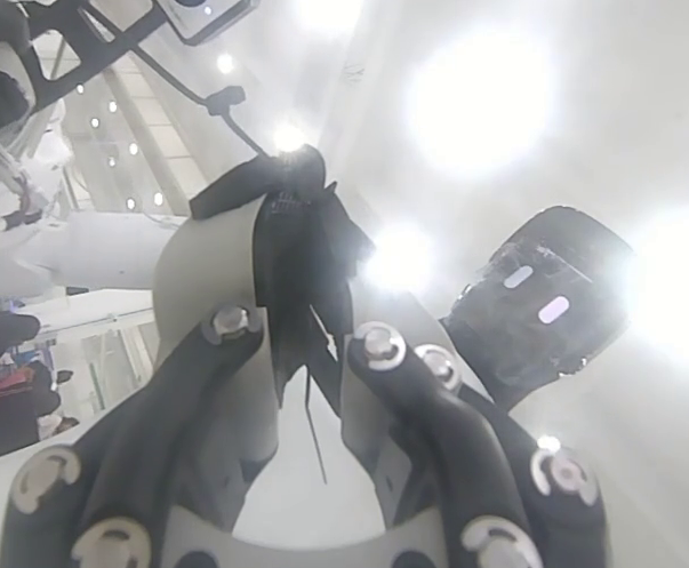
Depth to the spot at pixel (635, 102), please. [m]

Approximately 2.70 meters.

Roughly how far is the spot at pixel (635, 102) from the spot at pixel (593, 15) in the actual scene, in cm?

Estimated: 53 centimeters.

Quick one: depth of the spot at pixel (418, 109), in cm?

366 centimeters.

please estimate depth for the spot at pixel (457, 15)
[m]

I'd say 3.25 meters.

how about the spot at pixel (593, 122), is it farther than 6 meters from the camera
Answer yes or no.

No

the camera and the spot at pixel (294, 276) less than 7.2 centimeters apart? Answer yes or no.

No

